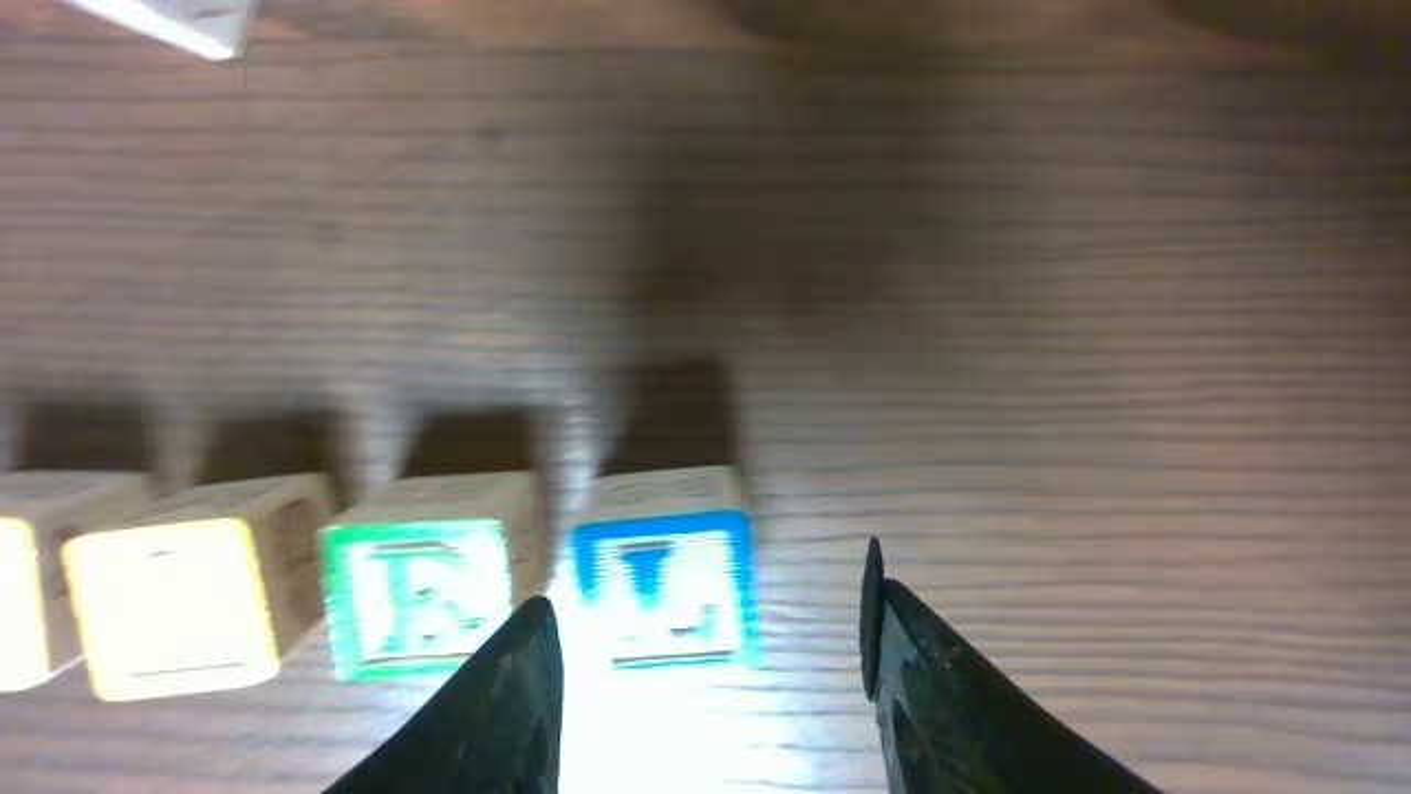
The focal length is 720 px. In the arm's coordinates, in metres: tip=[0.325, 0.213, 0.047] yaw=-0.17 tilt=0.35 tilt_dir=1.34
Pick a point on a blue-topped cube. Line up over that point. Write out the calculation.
Blue-topped cube: pixel (664, 550)
Spot straight below the gripper: (694, 589)
Offset right in the picture: about -0.005 m
Offset up in the picture: about 0.007 m
Picture right, in the arm's axes = (cos(yaw), sin(yaw)) = (cos(-0.17), sin(-0.17)) = (0.986, -0.169)
Picture up, in the arm's axes = (-sin(yaw), cos(yaw)) = (0.169, 0.986)
Move = offset right * picture right + offset up * picture up = -0.005 * (0.986, -0.169) + 0.007 * (0.169, 0.986) = (-0.004, 0.008) m
New position = tip + move = (0.325, 0.213) + (-0.004, 0.008) = (0.321, 0.221) m
Length of the move = sqrt((-0.004)^2 + 0.008^2) = 0.009 m
Lined up before moving (within 0.02 m)? 0.009 < 0.02, so yes
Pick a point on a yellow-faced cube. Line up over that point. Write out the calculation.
Yellow-faced cube: pixel (192, 583)
Spot straight below the gripper: (694, 589)
Offset right in the picture: about -0.083 m
Offset up in the picture: about 0.001 m
Picture right, in the arm's axes = (cos(yaw), sin(yaw)) = (cos(-0.17), sin(-0.17)) = (0.986, -0.169)
Picture up, in the arm's axes = (-sin(yaw), cos(yaw)) = (0.169, 0.986)
Move = offset right * picture right + offset up * picture up = -0.083 * (0.986, -0.169) + 0.001 * (0.169, 0.986) = (-0.082, 0.015) m
New position = tip + move = (0.325, 0.213) + (-0.082, 0.015) = (0.243, 0.228) m
Length of the move = sqrt((-0.082)^2 + 0.015^2) = 0.083 m
Lined up before moving (within 0.02 m)? 0.083 >= 0.02, so no
